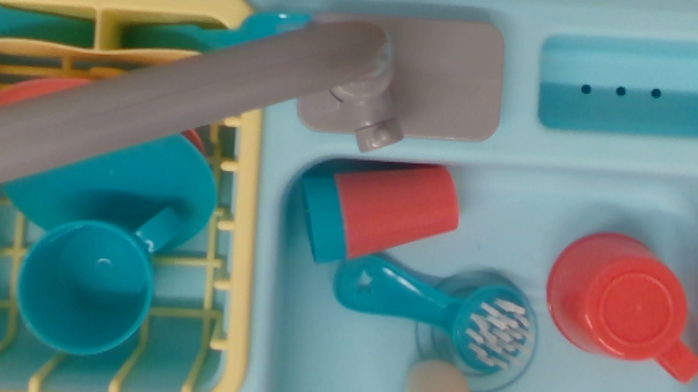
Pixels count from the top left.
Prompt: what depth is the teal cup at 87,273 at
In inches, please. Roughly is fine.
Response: 17in

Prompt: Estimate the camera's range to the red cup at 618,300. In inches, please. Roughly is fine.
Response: 16in

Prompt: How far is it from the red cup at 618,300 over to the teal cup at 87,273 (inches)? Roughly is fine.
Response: 10in

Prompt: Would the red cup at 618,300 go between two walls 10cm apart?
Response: yes

